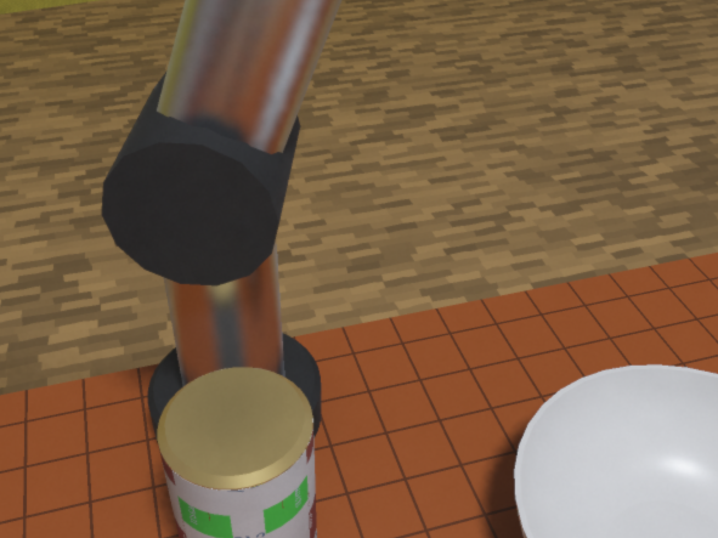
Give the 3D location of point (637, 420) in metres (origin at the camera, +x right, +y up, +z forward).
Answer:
(0.169, -0.092, 0.498)

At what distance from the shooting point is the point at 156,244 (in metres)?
0.385

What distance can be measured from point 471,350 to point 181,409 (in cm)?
25.0

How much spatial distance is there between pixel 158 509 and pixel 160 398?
64 millimetres

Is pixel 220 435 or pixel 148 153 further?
pixel 220 435

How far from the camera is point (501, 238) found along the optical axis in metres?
2.121

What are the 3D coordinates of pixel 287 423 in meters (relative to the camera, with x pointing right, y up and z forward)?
(-0.034, -0.073, 0.388)

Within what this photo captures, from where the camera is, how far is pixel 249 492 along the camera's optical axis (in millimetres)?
368

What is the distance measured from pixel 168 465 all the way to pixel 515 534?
0.687 ft

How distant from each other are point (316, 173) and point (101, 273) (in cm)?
68.2

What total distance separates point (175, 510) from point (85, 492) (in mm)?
111

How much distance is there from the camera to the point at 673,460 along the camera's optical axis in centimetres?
49.4

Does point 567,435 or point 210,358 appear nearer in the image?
point 210,358

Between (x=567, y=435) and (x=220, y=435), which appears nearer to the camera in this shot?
(x=220, y=435)

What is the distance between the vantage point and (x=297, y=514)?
1.316 feet

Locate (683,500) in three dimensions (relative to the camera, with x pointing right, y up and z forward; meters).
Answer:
(0.191, -0.137, 0.482)

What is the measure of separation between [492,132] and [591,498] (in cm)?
214.8

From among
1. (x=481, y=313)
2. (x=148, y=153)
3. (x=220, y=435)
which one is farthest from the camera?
(x=481, y=313)

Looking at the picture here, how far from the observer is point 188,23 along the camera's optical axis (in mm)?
342

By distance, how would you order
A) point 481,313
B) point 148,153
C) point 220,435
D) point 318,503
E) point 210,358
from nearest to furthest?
point 148,153, point 220,435, point 210,358, point 318,503, point 481,313

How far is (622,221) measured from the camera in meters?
2.187

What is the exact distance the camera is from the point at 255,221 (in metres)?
0.373

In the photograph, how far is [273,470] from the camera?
0.369 metres
